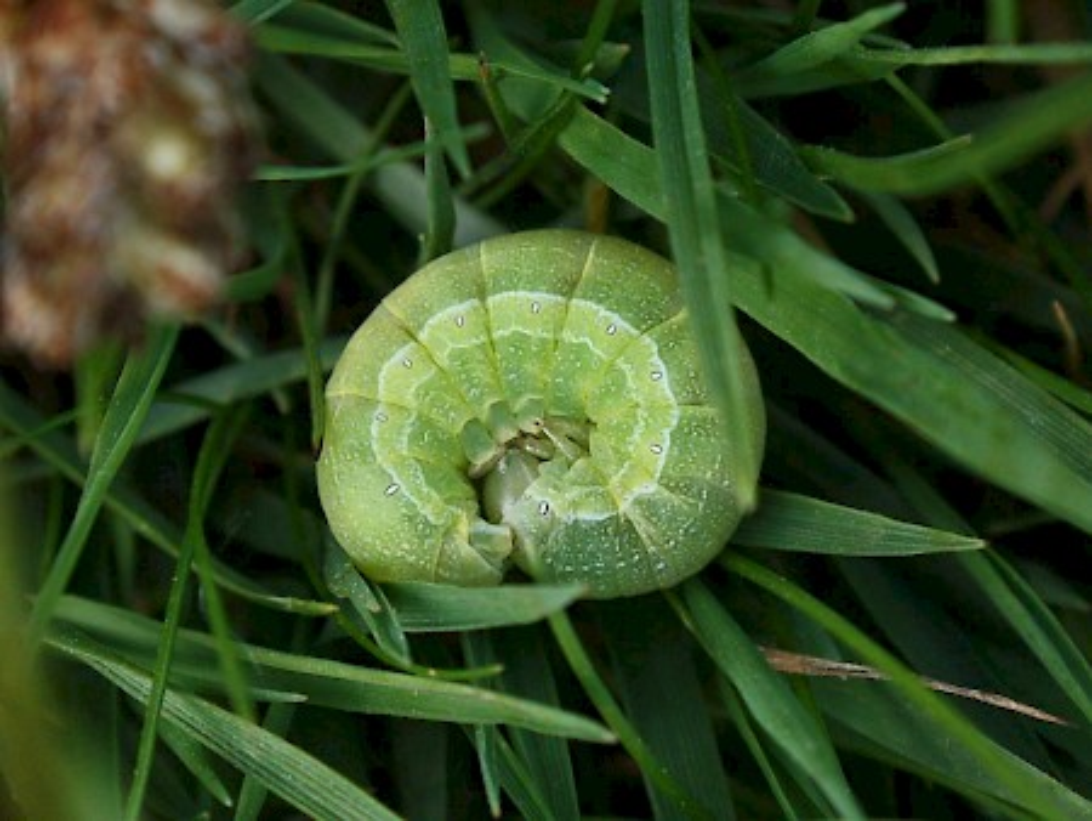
What gripper opening do I need for the curled caterpillar at <532, 421> (cm)? A rough figure will do. Answer in JSON. Answer: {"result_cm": 2}
How far from the blade of grass at <328, 676> is the brown plant debris at <872, 674> (cm)? A rough figure will do. Answer in JSON. Answer: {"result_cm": 2}
